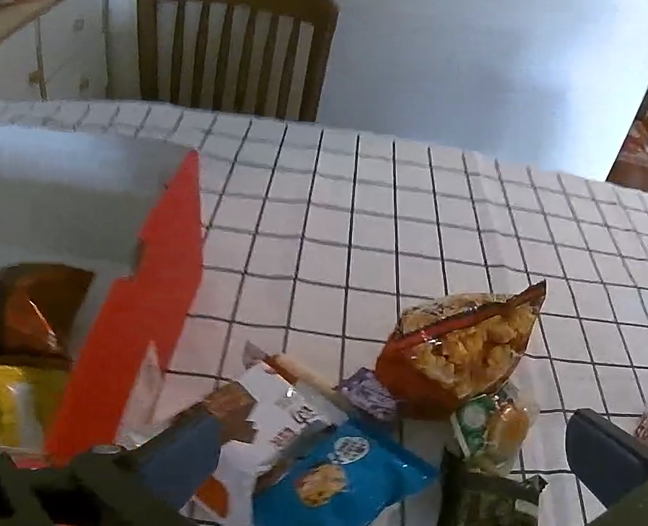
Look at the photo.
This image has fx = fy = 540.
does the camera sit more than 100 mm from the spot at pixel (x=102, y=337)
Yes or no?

yes

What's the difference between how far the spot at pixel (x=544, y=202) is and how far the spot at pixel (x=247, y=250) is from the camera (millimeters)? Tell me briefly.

Estimated 107 mm.

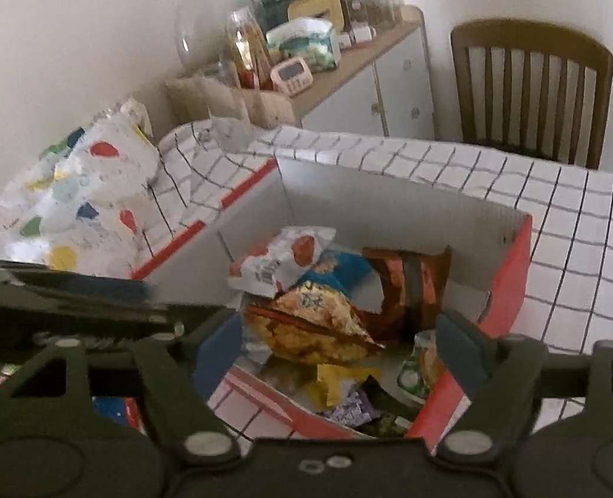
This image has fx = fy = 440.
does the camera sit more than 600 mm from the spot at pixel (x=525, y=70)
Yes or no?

yes

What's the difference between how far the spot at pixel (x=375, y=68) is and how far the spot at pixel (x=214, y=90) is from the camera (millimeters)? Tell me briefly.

Estimated 218 mm.

